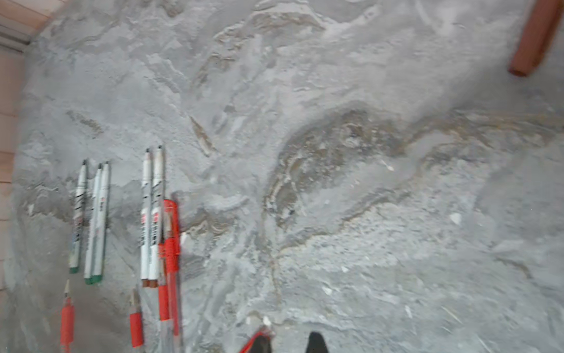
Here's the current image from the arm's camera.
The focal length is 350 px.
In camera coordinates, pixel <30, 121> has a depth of 63.2 cm.
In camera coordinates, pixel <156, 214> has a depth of 35.8 cm.
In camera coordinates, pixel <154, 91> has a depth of 39.7 cm.
